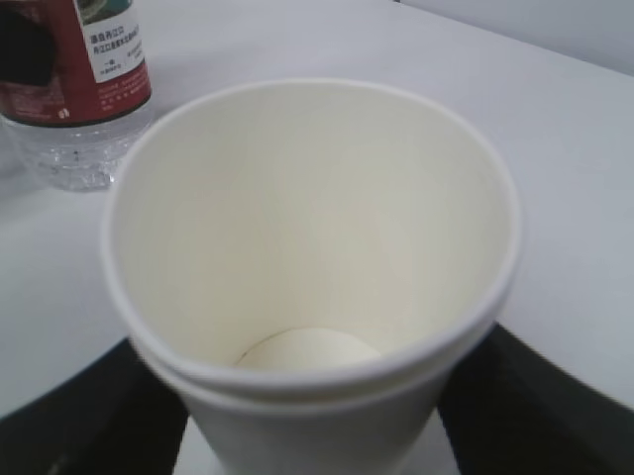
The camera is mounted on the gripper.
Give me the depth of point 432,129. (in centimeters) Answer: Close to 10.2 cm.
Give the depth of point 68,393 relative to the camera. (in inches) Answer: Depth: 3.0 in.
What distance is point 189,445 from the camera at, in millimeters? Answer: 144 mm or so.
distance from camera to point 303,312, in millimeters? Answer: That's 152 mm.
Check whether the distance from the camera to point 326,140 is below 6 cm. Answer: no
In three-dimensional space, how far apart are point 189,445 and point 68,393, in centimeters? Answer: They're about 7.8 cm apart.
